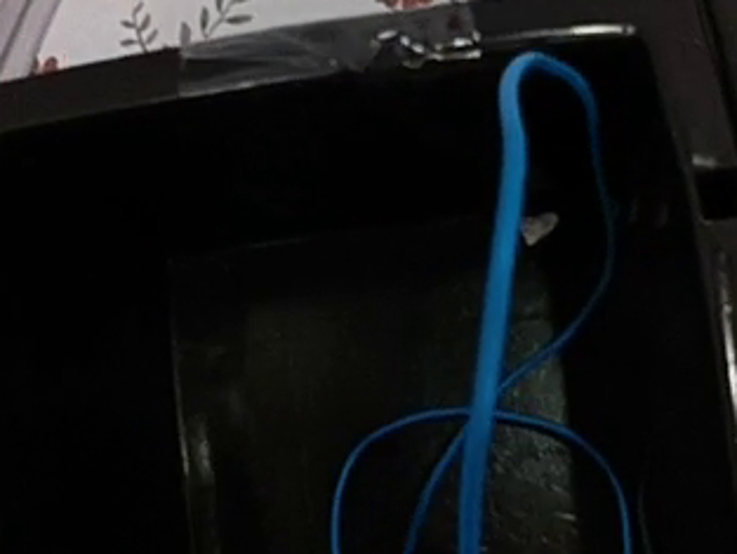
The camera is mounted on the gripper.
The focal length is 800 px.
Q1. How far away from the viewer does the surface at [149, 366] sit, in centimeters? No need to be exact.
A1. About 17 cm.

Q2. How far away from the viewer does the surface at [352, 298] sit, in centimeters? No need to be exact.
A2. About 18 cm.

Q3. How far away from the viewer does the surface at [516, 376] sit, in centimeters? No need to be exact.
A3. About 17 cm.

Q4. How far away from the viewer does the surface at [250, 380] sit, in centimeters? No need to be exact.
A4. About 18 cm.

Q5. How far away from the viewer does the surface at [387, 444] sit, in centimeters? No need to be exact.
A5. About 17 cm.

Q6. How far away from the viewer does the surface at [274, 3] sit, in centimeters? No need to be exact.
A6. About 20 cm.

